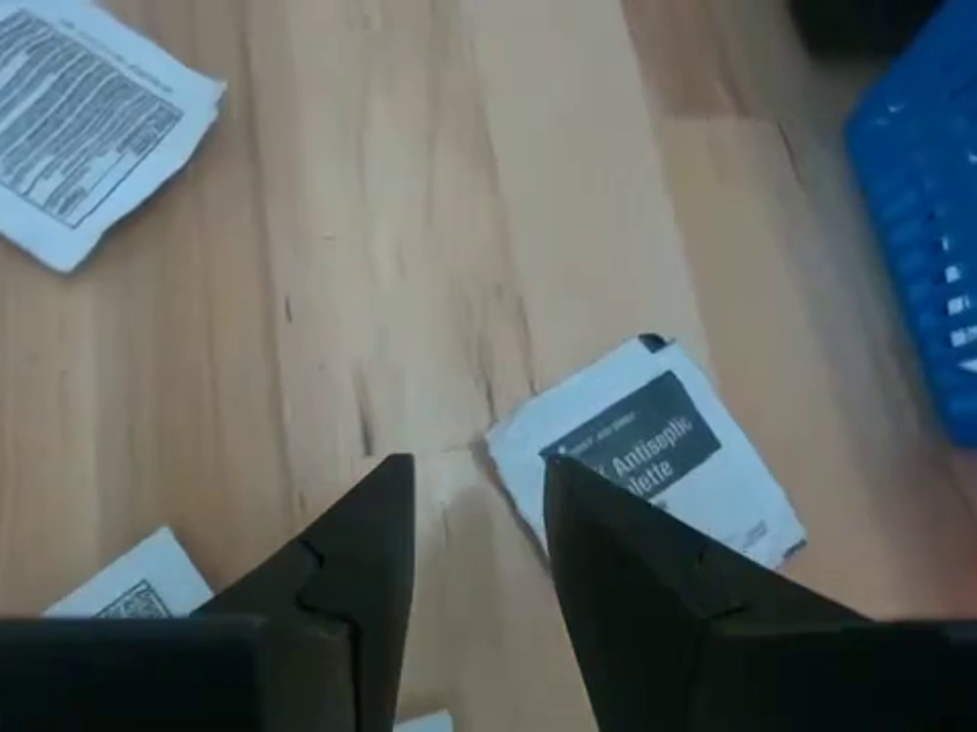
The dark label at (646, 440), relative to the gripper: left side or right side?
right

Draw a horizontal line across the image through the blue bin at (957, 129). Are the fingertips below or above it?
below

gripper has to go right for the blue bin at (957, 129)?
yes

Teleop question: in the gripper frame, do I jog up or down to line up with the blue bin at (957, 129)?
up

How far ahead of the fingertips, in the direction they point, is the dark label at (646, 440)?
3 cm

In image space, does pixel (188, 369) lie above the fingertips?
yes

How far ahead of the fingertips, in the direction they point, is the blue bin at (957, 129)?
5 cm

